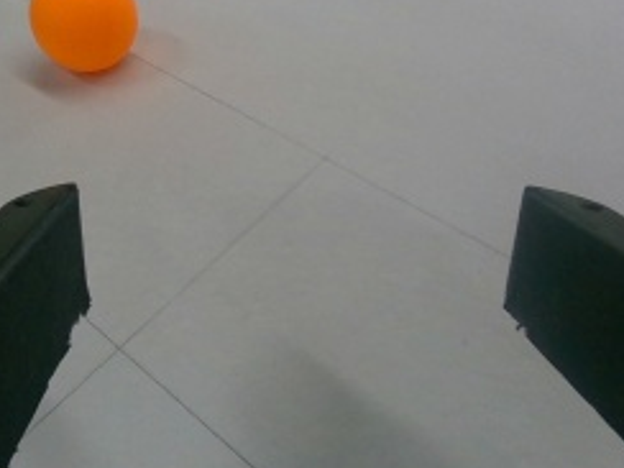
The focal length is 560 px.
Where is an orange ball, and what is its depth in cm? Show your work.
Position in the image: (85, 21)
Opposite edges: (29, 16), (136, 16)
Apparent size = 136 - 29 = 107 px
Physical size: about 3.8 cm
Depth = focal length * physical size / apparent size = 560 * 3.8 / 107 = 19.9 cm
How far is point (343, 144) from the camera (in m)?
0.196
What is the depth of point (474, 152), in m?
0.194
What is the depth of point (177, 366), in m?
0.139
